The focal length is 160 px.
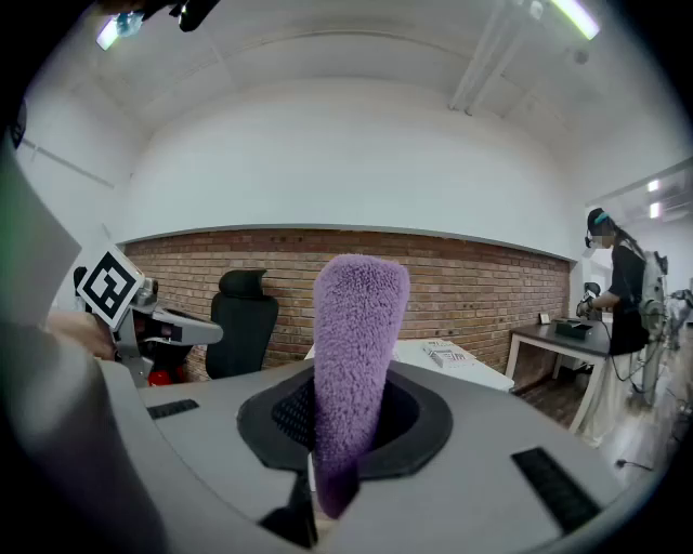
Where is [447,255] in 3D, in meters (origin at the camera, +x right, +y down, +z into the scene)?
(0.681, -0.131, 1.023)

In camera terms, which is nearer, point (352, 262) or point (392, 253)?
point (352, 262)

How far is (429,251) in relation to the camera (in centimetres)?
102.3

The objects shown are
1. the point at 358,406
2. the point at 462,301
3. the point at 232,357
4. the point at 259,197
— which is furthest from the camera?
the point at 462,301

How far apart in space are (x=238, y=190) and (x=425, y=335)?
1.568 m

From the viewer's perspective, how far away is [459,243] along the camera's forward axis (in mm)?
1029

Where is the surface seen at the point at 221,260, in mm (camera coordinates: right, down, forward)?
(-926, -107, 1009)

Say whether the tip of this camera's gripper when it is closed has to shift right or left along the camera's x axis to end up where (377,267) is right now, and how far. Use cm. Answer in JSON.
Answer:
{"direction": "right", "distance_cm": 2.0}

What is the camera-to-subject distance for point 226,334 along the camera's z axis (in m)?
0.767

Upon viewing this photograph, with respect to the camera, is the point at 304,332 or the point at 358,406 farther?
the point at 304,332

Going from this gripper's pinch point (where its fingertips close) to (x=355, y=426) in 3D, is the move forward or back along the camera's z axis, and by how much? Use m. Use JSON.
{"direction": "back", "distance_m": 0.046}

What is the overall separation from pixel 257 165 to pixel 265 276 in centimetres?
77.8

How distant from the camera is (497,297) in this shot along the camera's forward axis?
3.288 feet

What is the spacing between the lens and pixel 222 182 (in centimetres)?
90.5

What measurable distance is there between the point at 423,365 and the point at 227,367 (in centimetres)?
100.1

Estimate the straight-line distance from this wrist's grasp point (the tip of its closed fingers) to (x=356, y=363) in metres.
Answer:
0.050

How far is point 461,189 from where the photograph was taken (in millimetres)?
915

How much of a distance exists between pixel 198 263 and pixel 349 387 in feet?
4.956

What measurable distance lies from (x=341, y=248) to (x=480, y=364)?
96.4 cm

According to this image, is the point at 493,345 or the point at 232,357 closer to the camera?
the point at 232,357

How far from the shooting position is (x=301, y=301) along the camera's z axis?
0.992 metres

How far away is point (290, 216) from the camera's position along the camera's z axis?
88.9 centimetres

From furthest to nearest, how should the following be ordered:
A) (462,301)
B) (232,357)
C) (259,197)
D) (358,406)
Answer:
(462,301) > (259,197) > (232,357) > (358,406)

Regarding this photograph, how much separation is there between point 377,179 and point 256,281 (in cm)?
91.6

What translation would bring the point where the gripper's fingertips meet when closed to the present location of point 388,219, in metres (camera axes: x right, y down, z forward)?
(0.232, -0.373, 0.787)

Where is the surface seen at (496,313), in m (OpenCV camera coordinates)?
(1.140, 0.297, 0.992)

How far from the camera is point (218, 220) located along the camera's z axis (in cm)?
88.6
